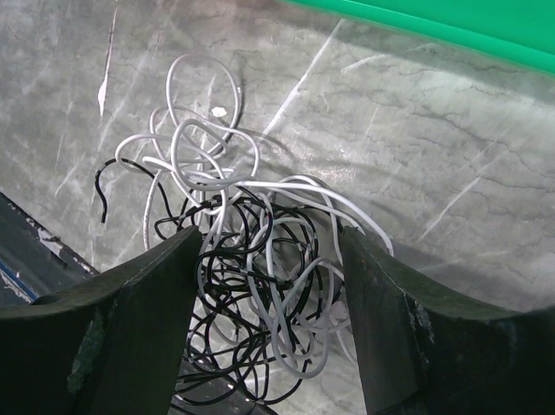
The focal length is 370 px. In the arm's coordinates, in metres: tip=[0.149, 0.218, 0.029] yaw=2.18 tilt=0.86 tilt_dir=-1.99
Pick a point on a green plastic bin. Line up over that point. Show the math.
Green plastic bin: pixel (508, 13)
Going straight down, the gripper lands at: (272, 235)
Gap right in the picture ≈ 0.077 m
Gap up in the picture ≈ 0.069 m
Picture right, in the arm's axes = (cos(yaw), sin(yaw)) = (cos(2.18), sin(2.18)) = (-0.572, 0.820)
Picture up, in the arm's axes = (-sin(yaw), cos(yaw)) = (-0.820, -0.572)
Move = gap right × picture right + gap up × picture up = 0.077 × (-0.572, 0.820) + 0.069 × (-0.820, -0.572) = (-0.101, 0.024) m
New position = tip + move = (0.149, 0.218) + (-0.101, 0.024) = (0.048, 0.242) m
Length of the move = √((-0.101)² + 0.024²) = 0.104 m
Already lined up (within 0.02 m)? 0.104 ≥ 0.02, so no
